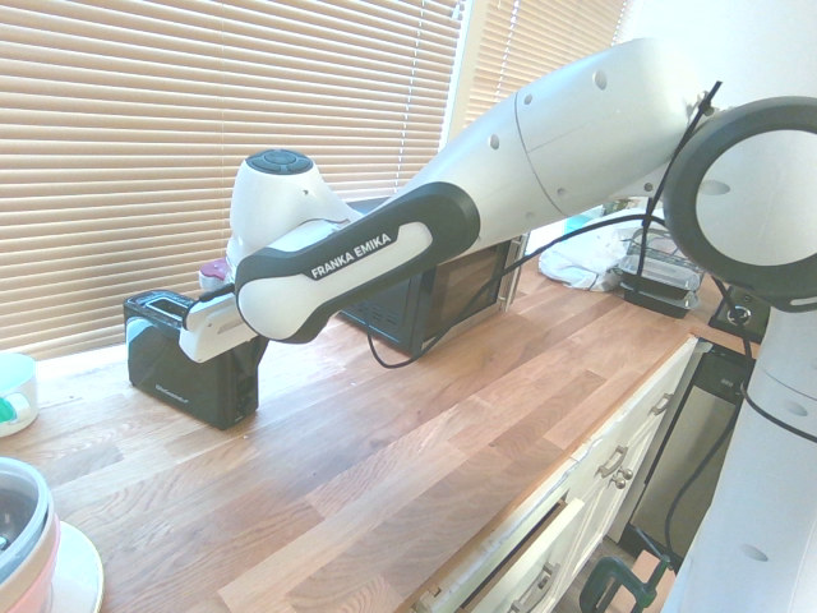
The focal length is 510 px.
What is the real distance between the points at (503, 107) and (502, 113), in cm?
0.5
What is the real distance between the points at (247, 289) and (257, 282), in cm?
1.5
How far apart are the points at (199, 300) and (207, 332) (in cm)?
4.1
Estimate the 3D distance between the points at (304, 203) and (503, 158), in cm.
23.1
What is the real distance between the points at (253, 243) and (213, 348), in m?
0.154
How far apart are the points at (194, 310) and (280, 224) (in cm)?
14.5
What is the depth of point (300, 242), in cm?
49.3
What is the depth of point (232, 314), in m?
0.606
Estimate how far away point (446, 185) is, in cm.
38.7
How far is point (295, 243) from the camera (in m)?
0.490
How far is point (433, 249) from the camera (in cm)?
39.9
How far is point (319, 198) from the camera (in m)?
0.528
